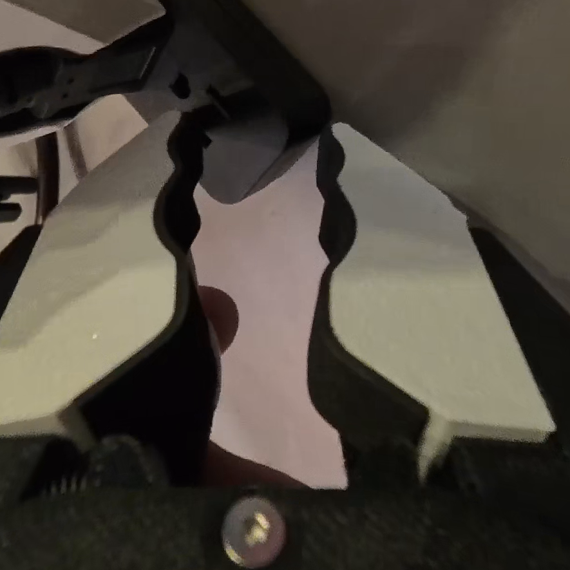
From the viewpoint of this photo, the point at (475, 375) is 73 millimetres away.
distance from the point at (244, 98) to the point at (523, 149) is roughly 67 millimetres
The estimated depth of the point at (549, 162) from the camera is 117 millimetres.
